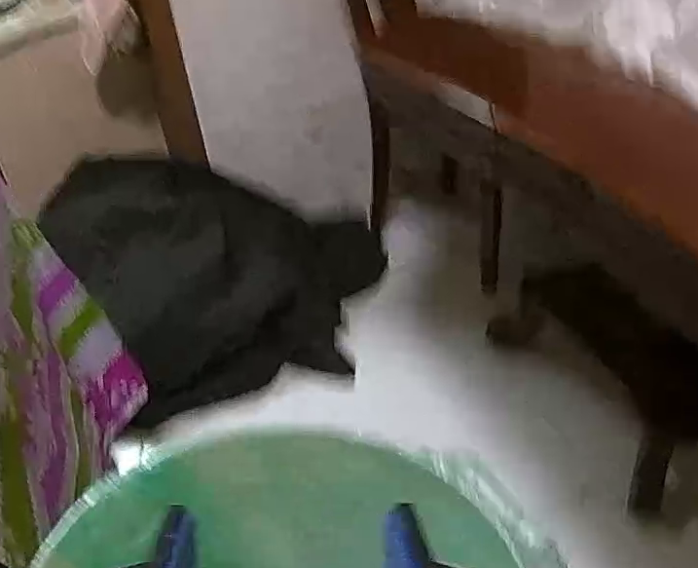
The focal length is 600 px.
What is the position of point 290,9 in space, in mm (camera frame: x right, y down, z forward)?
(-135, -717, 1434)

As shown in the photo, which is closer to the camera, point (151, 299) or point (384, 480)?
point (384, 480)

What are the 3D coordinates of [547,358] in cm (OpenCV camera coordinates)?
(45.5, 15.8, 130.7)

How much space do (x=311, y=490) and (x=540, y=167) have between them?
36.8 centimetres

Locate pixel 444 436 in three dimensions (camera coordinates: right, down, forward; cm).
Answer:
(19.7, 30.5, 117.6)

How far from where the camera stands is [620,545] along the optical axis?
92.7 cm

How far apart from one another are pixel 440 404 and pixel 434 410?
20 mm

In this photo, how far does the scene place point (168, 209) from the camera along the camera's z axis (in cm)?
142.8

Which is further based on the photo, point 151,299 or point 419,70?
point 151,299

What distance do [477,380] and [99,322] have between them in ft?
2.62

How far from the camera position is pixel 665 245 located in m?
0.41

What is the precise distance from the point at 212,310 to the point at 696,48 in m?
1.08

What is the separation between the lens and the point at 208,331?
128.6 cm

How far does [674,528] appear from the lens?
932 millimetres

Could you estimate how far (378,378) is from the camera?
1325 millimetres

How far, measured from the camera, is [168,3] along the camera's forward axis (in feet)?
4.23

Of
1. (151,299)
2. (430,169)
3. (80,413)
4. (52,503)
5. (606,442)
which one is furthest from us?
(430,169)

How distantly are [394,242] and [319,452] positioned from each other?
145.0cm

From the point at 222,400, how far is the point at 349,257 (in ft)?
1.73

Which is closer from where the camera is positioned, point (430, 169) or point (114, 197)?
point (114, 197)

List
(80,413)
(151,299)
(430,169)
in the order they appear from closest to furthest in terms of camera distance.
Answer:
1. (80,413)
2. (151,299)
3. (430,169)

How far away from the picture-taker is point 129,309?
1248 mm

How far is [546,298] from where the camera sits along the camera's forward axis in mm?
1184
